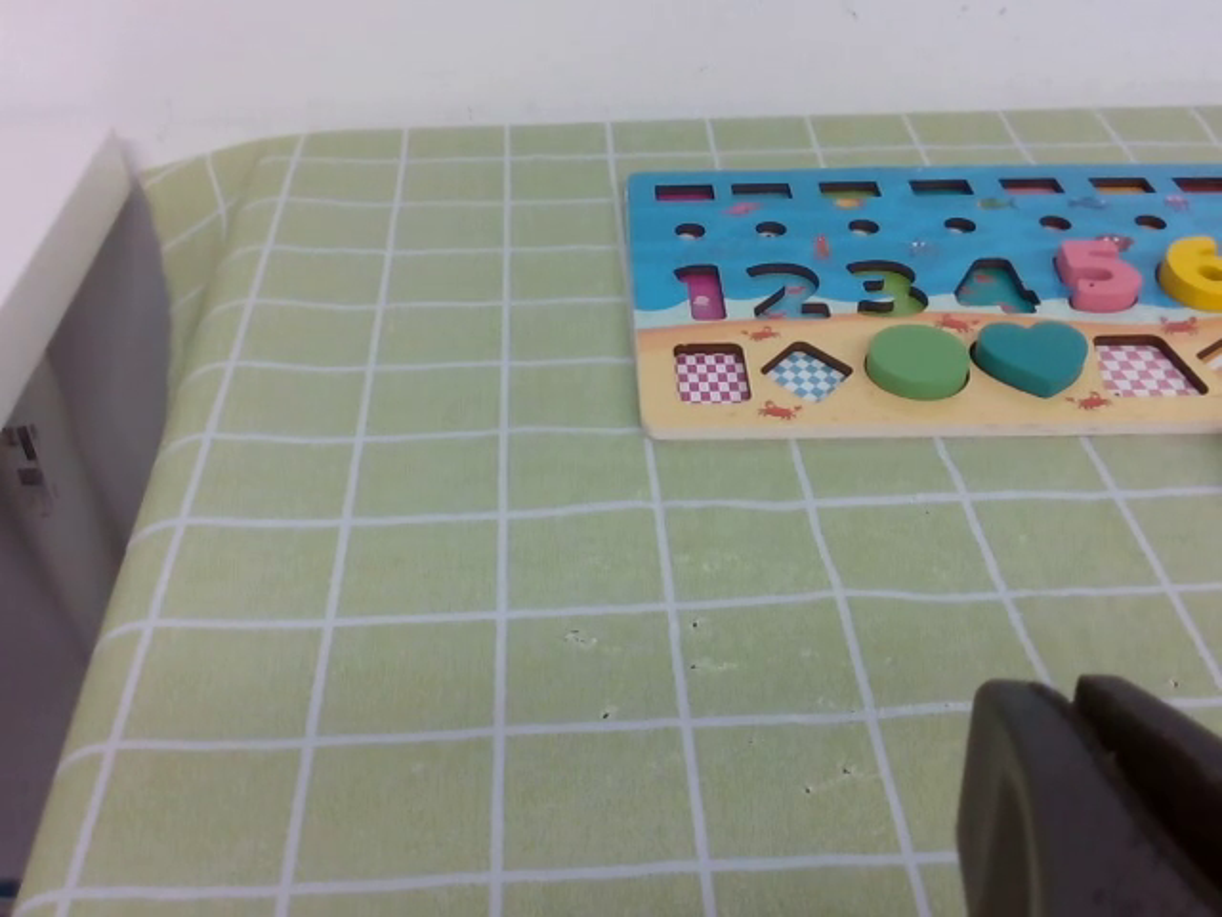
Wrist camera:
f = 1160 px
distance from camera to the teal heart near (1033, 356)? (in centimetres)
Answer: Approximately 38.8 centimetres
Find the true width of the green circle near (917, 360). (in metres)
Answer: Approximately 0.033 metres
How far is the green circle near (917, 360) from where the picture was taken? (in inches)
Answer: Approximately 15.2 inches
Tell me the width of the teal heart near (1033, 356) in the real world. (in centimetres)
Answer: Approximately 3.5 centimetres
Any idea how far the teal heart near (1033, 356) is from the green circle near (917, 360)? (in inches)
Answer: Approximately 1.5 inches
